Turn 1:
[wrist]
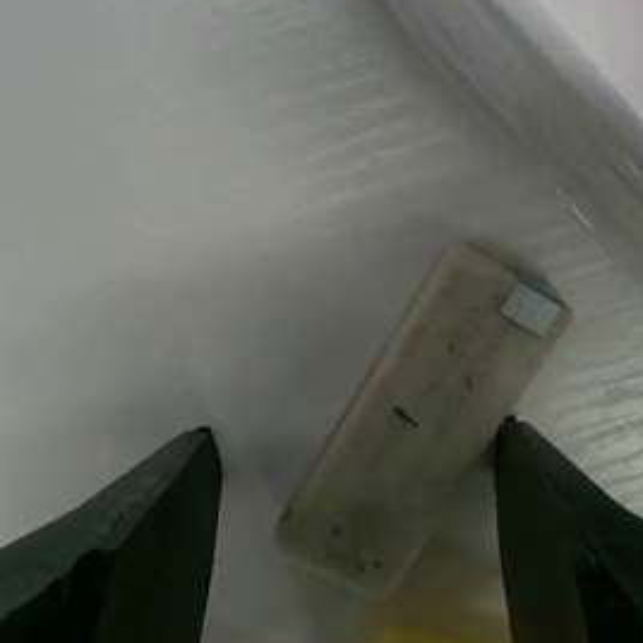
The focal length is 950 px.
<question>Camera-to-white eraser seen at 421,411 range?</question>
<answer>about 14.2 centimeters</answer>
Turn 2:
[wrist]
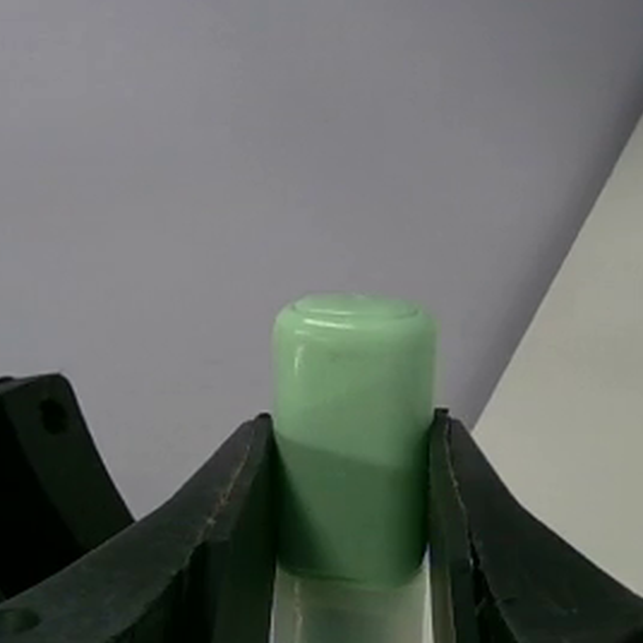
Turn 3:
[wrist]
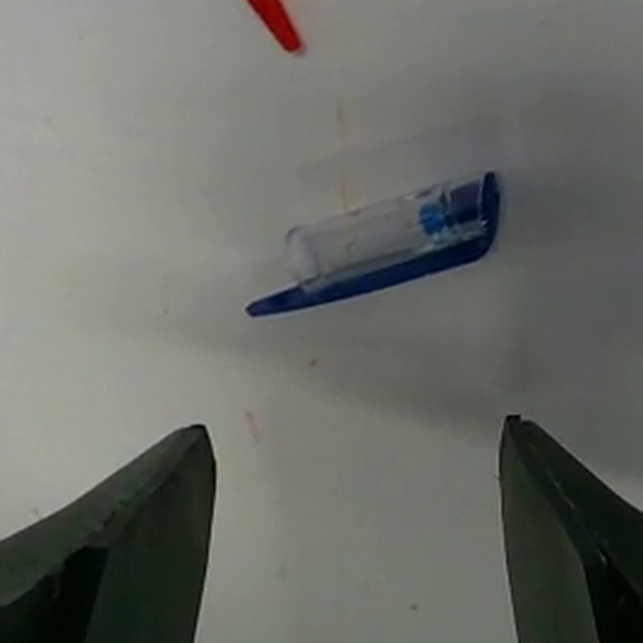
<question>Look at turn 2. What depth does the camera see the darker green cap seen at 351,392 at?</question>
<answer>about 13.2 centimeters</answer>
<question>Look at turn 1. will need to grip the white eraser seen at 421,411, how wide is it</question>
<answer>about 2.1 centimeters</answer>
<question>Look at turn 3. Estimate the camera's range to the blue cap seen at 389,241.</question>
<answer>about 15.4 centimeters</answer>
